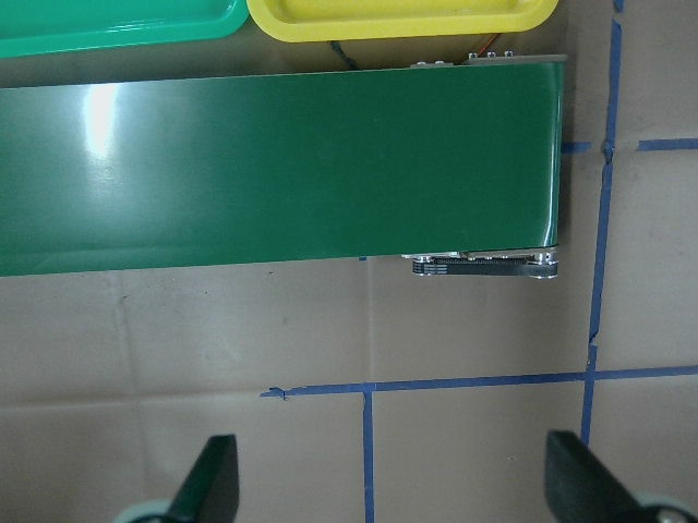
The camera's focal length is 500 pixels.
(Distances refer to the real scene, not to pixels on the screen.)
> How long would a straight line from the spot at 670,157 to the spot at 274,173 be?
~38.2 cm.
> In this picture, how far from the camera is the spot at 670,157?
~48.9 cm.
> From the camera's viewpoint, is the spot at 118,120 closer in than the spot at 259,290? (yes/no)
Yes.
